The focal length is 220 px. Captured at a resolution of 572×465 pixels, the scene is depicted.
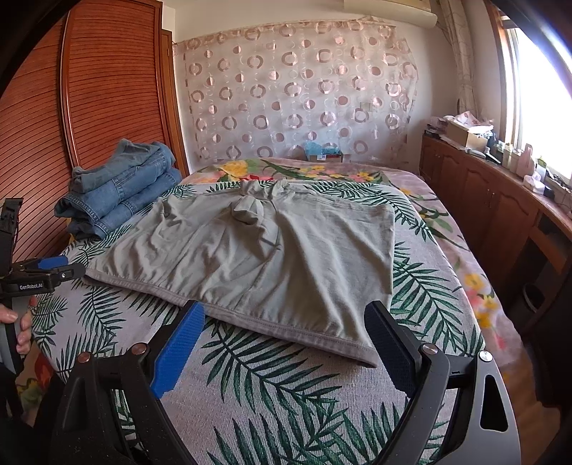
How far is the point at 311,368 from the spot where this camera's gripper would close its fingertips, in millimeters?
59

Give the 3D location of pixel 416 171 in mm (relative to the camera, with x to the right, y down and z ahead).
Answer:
(1306, -716, 1835)

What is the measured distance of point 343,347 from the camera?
0.14 metres

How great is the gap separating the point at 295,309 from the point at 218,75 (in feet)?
7.45

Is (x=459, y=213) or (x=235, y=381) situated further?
(x=459, y=213)

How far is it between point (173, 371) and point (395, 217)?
33.3cm

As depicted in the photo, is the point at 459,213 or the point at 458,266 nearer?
the point at 458,266

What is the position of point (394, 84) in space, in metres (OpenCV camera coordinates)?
(0.977, -1.425, 1.413)

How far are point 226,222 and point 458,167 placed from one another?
1680 mm

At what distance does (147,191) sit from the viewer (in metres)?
0.40

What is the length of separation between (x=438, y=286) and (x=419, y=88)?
218.9 centimetres

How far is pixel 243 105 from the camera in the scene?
5.791 feet

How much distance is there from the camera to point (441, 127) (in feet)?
4.45

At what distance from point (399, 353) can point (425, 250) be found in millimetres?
219

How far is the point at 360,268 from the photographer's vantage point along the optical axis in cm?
22.2

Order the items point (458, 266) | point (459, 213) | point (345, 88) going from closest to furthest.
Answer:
point (458, 266) < point (459, 213) < point (345, 88)

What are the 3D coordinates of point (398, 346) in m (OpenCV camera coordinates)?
(0.045, 0.041, 0.073)

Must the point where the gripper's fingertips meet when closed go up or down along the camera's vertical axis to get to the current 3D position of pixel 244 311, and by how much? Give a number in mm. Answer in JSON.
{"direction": "down", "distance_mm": 21}

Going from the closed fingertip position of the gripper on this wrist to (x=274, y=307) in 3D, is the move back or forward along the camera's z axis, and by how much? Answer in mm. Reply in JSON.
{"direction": "forward", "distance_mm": 53}

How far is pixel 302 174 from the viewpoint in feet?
4.12

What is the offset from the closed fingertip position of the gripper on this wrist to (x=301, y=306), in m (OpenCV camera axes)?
(0.013, 0.016, 0.051)

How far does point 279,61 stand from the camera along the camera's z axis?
1477mm

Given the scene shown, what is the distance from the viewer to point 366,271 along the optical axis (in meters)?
0.22

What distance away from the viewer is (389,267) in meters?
0.21

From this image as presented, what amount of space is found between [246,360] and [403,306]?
0.14m

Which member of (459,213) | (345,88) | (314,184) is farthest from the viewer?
(345,88)

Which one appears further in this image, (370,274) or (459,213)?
(459,213)
